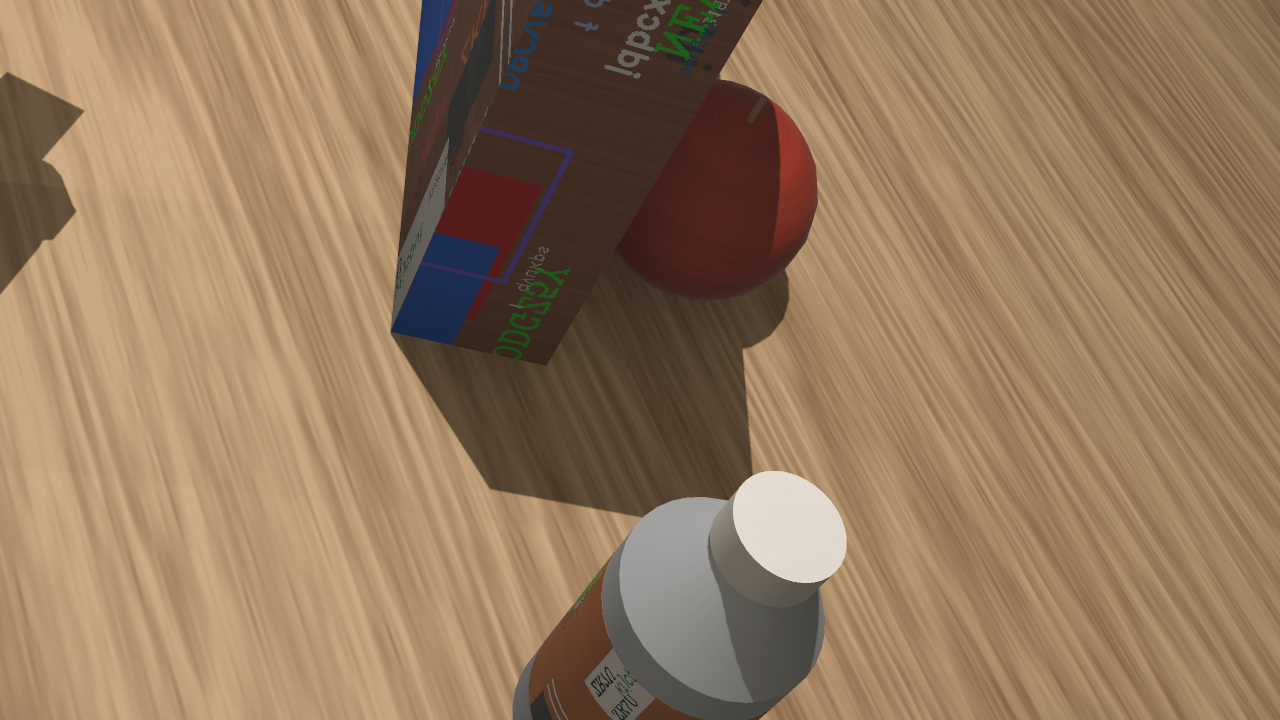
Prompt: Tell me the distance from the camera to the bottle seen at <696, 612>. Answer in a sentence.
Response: The range from the camera to the bottle seen at <696, 612> is 35.7 cm.

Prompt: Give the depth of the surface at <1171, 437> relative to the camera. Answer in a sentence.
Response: The range from the camera to the surface at <1171, 437> is 61.7 cm.

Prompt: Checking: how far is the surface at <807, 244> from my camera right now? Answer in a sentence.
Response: From the viewpoint of this photo, the surface at <807, 244> is 59.9 cm away.

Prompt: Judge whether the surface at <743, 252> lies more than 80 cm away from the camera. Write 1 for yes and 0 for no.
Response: 0

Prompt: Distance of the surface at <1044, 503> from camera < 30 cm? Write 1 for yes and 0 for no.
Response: 0

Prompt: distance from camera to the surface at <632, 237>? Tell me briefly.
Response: The surface at <632, 237> is at a depth of 51.4 cm.

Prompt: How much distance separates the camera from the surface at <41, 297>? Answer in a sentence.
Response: The distance between the lens and the surface at <41, 297> is 45.1 cm.

